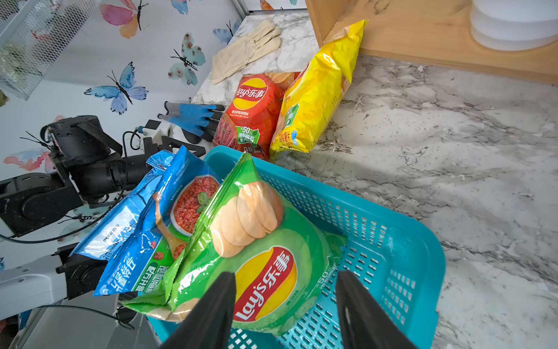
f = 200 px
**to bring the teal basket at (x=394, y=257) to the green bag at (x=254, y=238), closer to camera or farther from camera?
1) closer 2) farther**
1

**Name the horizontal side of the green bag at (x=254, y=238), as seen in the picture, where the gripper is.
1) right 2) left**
1

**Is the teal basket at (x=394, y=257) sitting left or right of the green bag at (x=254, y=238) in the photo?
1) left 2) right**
2

